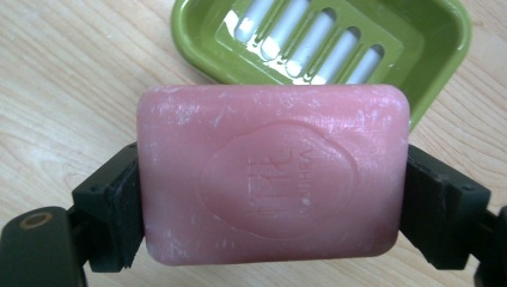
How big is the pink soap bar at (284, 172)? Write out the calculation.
Actual span ≈ 7.1 cm
Opposite edges: (141, 176), (404, 170)
Span in pixels = √((404 − 141)² + (176 − 170)²) = 263 px
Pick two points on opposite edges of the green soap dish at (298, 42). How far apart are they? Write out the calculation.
Actual span ≈ 12.8 cm
Opposite edges: (191, 63), (458, 63)
Span in pixels = 458 − 191 = 267 px
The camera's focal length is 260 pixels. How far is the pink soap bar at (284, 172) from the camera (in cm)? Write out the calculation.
Depth = focal length × actual span / span in pixels = 260 × 7.1 / 263 = 7.0 cm
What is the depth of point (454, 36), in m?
0.13
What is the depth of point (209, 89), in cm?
6.5
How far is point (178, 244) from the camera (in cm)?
7.1
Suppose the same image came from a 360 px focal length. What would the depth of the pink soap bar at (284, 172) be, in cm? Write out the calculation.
Depth = focal length × actual span / span in pixels = 360 × 7.1 / 263 = 9.7 cm
